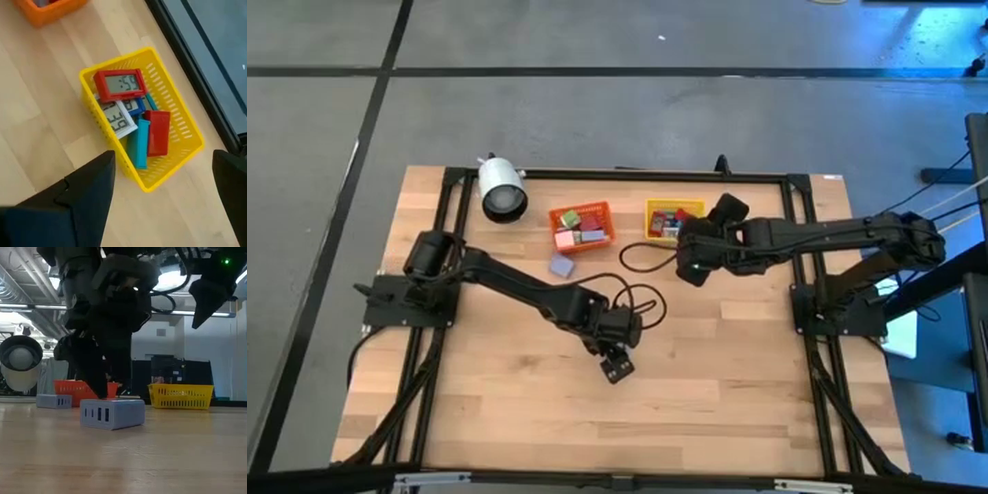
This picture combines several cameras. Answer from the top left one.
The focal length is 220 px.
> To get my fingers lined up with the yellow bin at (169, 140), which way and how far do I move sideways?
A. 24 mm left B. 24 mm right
B. 24 mm right
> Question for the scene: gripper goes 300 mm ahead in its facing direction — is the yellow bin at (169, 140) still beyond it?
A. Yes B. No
B. No
